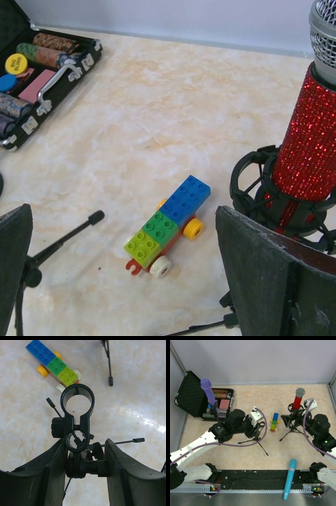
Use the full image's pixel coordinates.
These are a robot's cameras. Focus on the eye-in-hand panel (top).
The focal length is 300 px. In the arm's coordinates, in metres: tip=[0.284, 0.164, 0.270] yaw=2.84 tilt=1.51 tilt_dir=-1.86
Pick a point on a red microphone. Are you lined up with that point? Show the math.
Red microphone: pixel (325, 140)
Going straight down, the gripper lands at: (179, 316)
Offset right in the image ≈ 0.108 m
Offset up in the image ≈ 0.038 m
Image right, in the arm's axes = (cos(yaw), sin(yaw)) = (cos(2.84), sin(2.84)) = (-0.955, 0.297)
Image up, in the arm's axes = (-sin(yaw), cos(yaw)) = (-0.297, -0.955)
Move = offset right × image right + offset up × image up = 0.108 × (-0.955, 0.297) + 0.038 × (-0.297, -0.955) = (-0.114, -0.004) m
Goal = tip + move = (0.284, 0.164) + (-0.114, -0.004) = (0.170, 0.160) m
Distance to move = √((-0.114)² + (-0.004)²) = 0.114 m
Lined up (within 0.02 m)? 0.114 ≥ 0.02, so no
